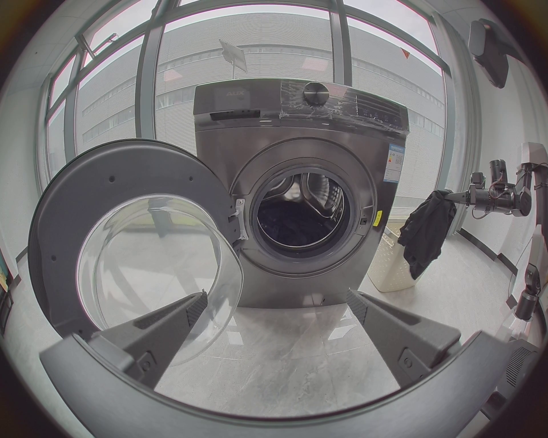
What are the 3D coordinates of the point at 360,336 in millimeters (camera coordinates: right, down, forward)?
(373, 505, 465)

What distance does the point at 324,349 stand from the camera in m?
0.44

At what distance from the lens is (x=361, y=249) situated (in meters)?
0.47

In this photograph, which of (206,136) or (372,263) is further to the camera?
(372,263)

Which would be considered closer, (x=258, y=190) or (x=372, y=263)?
(x=258, y=190)

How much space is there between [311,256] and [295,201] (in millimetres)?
293

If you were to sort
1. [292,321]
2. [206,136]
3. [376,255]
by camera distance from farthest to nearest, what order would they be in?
[376,255]
[292,321]
[206,136]

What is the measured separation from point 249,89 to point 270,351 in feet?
2.69

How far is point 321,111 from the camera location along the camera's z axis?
285 millimetres

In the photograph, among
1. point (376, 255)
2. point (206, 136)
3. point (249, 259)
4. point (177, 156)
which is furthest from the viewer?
point (376, 255)

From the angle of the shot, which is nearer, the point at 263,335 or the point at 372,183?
the point at 372,183

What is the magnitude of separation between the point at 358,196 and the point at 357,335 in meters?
0.58

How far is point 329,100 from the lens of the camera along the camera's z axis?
275 millimetres

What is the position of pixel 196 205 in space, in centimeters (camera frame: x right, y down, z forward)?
(-14.4, -2.4, 25.9)

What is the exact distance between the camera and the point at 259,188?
0.38m

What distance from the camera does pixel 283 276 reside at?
51.3cm

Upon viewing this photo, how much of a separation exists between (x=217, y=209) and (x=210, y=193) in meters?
0.04

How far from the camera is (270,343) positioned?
1.562 feet

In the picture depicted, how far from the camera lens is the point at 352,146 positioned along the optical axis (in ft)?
1.07

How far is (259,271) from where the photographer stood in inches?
19.71

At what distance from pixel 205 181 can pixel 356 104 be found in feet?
1.28

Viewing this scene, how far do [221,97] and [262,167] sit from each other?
0.655 ft

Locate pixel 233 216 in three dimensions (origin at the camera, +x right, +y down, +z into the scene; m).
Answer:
(-0.102, -0.006, 0.371)
